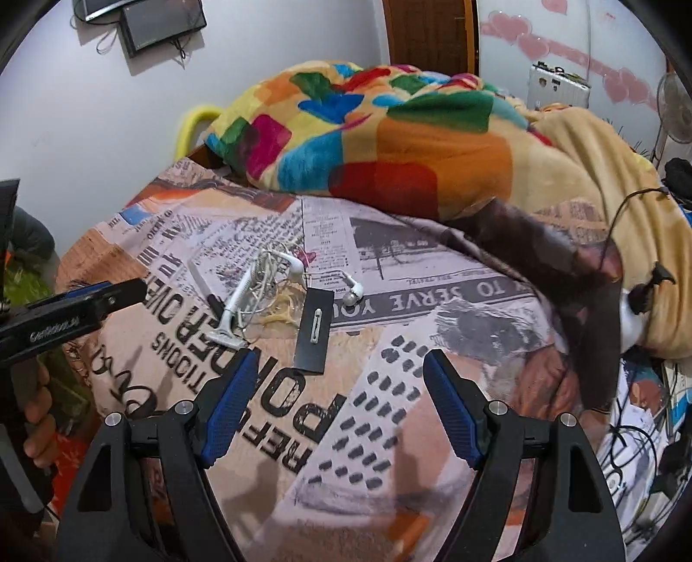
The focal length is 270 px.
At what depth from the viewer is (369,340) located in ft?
0.684

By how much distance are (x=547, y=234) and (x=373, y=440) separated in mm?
263

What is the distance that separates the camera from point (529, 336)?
0.184 metres

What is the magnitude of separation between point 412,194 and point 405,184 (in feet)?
0.053

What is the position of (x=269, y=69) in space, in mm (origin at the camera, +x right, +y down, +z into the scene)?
(-411, -1305, 1166)

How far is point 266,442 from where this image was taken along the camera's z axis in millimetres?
169

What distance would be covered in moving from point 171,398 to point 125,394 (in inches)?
3.12

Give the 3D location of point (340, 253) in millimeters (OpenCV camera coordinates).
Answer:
(2, -34, 269)

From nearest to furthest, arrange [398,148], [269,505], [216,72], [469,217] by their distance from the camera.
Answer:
[269,505]
[469,217]
[398,148]
[216,72]

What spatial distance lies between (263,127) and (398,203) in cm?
41.8

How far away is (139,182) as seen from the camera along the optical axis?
92.1 centimetres

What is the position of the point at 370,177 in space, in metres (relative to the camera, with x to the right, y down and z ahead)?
(0.044, -0.153, 0.348)

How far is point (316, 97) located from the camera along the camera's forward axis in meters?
0.553

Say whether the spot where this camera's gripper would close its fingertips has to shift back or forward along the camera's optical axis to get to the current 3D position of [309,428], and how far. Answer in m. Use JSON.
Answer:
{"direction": "forward", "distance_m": 0.044}

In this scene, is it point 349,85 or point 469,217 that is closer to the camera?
point 469,217

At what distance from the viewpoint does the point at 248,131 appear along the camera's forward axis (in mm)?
550

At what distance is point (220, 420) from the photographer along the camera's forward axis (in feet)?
0.247

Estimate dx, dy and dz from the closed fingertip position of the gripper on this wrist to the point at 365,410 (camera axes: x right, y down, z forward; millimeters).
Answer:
(19, 52, 47)

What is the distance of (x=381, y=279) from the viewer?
0.242m

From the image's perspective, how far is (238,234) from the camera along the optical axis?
0.319 meters

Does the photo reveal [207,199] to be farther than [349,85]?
No

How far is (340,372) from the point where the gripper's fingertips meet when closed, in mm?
73

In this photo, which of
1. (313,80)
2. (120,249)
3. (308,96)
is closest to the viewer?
(120,249)

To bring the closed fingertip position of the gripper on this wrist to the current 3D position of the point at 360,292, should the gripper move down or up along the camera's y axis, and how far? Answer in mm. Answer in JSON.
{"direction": "up", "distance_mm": 32}

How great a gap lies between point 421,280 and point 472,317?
2.27 inches

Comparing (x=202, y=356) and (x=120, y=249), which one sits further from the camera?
(x=120, y=249)

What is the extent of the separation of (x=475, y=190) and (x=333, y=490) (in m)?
0.326
